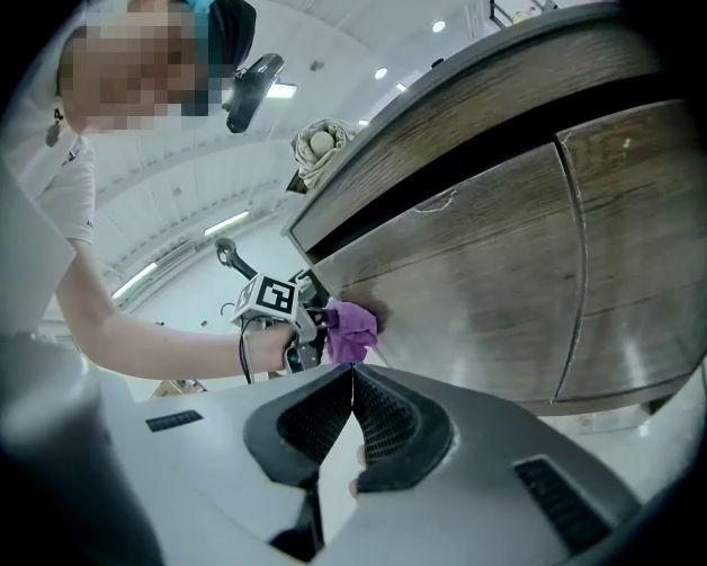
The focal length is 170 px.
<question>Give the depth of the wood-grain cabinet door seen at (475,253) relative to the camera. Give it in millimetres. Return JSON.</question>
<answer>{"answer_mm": 154}</answer>
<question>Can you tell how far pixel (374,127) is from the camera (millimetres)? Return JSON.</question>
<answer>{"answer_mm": 128}</answer>
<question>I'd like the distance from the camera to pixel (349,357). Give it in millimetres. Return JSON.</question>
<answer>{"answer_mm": 308}</answer>
